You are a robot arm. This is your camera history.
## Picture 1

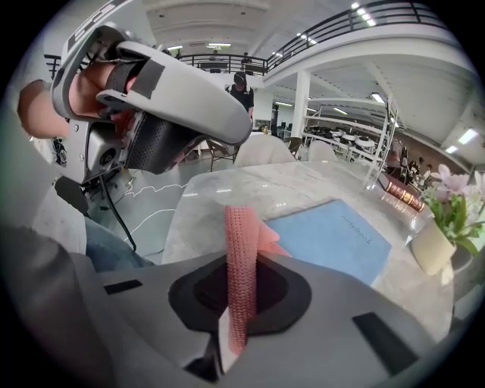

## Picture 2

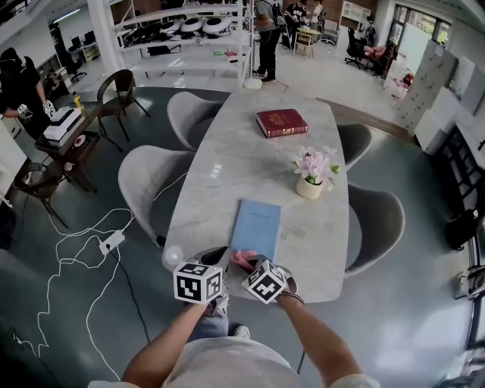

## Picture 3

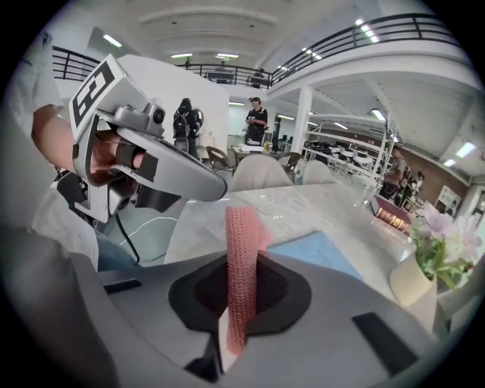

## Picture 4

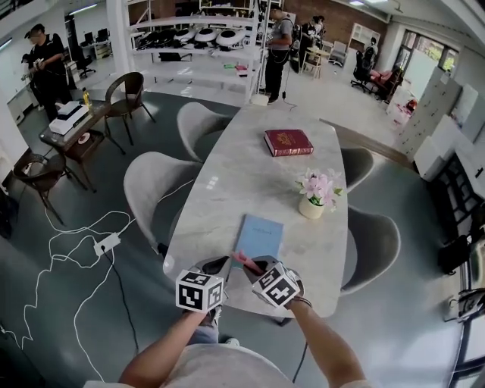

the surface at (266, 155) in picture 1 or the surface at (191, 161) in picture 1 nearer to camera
The surface at (266, 155) in picture 1.
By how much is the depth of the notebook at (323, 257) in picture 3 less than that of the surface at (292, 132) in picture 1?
2.62 m.
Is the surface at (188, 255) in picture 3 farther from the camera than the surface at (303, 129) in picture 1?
No.
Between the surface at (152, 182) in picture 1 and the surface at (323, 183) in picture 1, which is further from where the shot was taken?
The surface at (152, 182) in picture 1.
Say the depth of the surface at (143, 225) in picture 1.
1.04 m.
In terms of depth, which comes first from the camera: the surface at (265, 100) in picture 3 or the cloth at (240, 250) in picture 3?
The cloth at (240, 250) in picture 3.
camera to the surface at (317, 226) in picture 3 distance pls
0.27 m.
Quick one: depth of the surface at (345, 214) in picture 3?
0.32 m.
